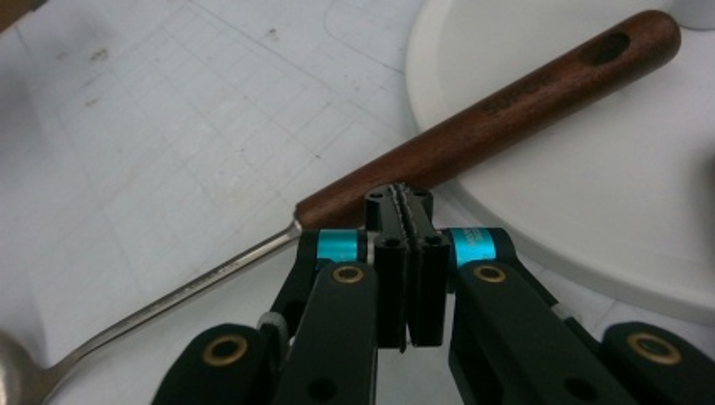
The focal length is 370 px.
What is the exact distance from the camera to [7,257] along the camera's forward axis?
196mm

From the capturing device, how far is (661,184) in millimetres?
104

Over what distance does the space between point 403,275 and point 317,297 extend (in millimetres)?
20

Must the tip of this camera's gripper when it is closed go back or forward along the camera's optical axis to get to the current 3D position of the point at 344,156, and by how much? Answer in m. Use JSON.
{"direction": "forward", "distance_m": 0.045}

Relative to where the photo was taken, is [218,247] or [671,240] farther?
[218,247]

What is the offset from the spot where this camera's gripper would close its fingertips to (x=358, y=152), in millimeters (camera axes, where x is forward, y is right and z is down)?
(44, -9, -27)

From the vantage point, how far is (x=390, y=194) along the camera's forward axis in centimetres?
9.6

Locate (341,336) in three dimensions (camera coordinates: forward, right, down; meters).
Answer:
(0.053, -0.002, 0.020)

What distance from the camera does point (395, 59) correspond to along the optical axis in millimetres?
176

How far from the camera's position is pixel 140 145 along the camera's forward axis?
0.21 metres

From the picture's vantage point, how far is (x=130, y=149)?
0.21 meters

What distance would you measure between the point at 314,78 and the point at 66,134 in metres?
0.18

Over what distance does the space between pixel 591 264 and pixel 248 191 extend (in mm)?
132

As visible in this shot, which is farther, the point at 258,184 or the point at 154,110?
the point at 154,110

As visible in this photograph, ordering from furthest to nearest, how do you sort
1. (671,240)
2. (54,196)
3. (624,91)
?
1. (54,196)
2. (624,91)
3. (671,240)

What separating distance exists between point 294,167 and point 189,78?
0.373ft

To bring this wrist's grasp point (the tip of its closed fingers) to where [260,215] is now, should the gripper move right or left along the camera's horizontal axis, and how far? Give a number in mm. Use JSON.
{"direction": "left", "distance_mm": 50}

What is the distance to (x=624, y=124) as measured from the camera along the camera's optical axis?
0.12 meters

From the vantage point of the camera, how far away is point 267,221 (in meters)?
0.15

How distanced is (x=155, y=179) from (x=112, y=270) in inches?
1.93

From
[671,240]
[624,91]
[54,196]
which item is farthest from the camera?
[54,196]

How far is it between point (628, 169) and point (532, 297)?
0.07 metres

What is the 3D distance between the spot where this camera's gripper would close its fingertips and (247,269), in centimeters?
5.2

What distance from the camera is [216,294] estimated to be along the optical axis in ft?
0.47

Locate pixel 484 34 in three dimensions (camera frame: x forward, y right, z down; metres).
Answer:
(0.151, 0.053, -0.069)

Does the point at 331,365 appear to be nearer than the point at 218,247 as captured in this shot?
Yes

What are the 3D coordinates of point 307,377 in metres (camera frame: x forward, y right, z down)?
(0.046, -0.006, 0.022)
